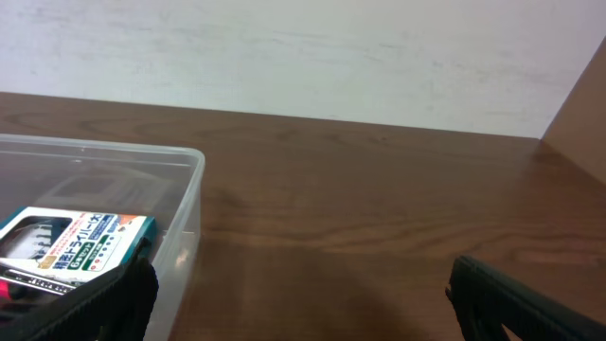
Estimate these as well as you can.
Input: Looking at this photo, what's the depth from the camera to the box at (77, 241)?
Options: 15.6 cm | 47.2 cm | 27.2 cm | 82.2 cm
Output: 27.2 cm
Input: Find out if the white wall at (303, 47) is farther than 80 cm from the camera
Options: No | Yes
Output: No
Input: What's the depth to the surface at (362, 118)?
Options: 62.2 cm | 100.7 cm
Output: 62.2 cm
